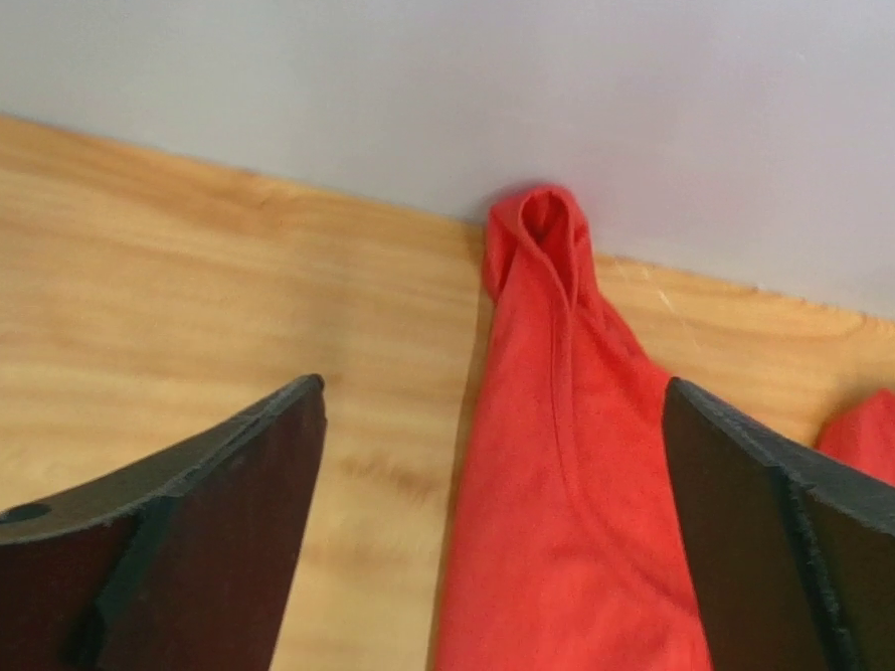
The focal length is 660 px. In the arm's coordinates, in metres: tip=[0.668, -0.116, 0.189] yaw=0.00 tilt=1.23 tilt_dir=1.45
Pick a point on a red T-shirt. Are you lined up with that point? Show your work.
Red T-shirt: pixel (565, 581)
Spot straight below the gripper: (376, 468)
Gap right in the picture ≈ 0.093 m
Gap up in the picture ≈ -0.048 m
Picture right, in the arm's axes = (cos(yaw), sin(yaw)) = (cos(0.00), sin(0.00)) = (1.000, 0.000)
Picture up, in the arm's axes = (-sin(yaw), cos(yaw)) = (0.000, 1.000)
Move = gap right × picture right + gap up × picture up = 0.093 × (1.000, 0.000) + (-0.048) × (0.000, 1.000) = (0.093, -0.048) m
Goal = tip + move = (0.668, -0.116) + (0.093, -0.048) = (0.761, -0.164) m
Distance to move = √(0.093² + (-0.048)²) = 0.105 m
Lined up (within 0.02 m)? 0.105 ≥ 0.02, so no
